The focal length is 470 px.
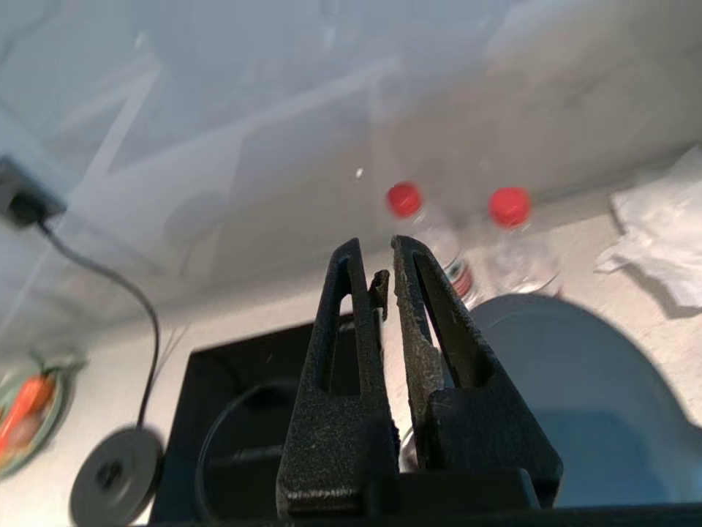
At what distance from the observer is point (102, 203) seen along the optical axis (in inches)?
23.13

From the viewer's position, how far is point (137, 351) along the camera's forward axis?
0.772 meters

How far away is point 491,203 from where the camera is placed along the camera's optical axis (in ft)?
1.259

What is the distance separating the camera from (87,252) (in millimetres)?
655

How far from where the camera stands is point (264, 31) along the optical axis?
1.409 feet

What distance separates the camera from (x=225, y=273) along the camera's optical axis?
0.684m

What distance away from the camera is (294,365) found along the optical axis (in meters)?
0.614

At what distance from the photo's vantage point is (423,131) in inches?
19.84

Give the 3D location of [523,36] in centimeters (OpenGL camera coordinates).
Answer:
(15.8, 20.7, -42.8)

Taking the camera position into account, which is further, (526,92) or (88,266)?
(88,266)

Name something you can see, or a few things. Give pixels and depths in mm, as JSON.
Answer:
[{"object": "lid", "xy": [573, 367], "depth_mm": 221}]

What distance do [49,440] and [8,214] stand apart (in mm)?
372

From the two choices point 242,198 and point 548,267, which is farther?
point 242,198

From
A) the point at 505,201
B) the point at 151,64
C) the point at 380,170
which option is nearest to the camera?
the point at 505,201

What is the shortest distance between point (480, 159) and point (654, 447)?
1.249 ft

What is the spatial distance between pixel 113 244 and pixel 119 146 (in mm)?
174

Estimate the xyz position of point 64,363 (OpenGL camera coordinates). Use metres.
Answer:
(-0.494, -0.172, -0.805)

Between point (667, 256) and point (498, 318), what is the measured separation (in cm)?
36.5
